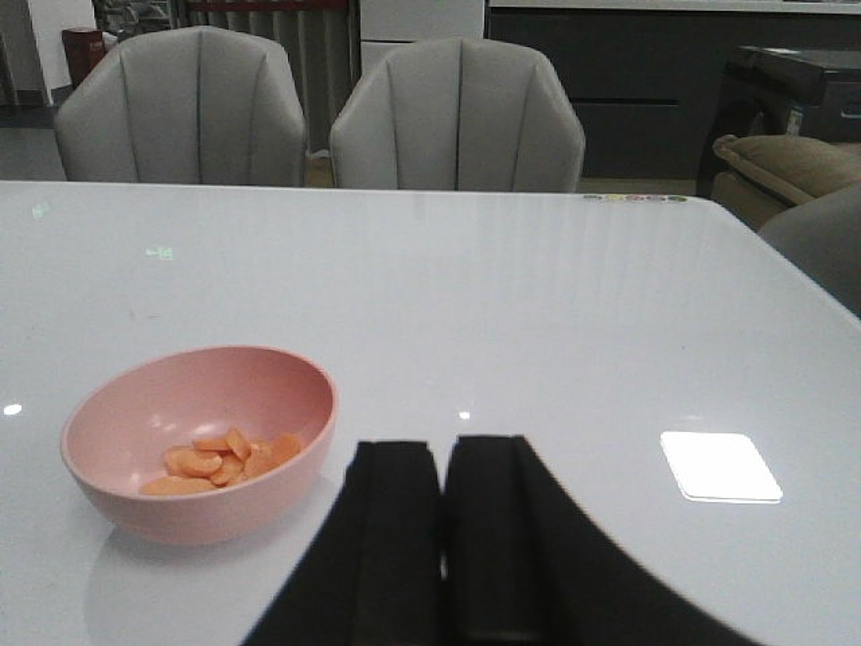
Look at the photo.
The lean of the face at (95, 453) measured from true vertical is 30 deg.
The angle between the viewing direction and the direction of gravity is 62 deg.
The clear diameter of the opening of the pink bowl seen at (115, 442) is 12.8 cm.
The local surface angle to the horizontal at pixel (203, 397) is 57 deg.
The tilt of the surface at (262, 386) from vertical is 28 deg.
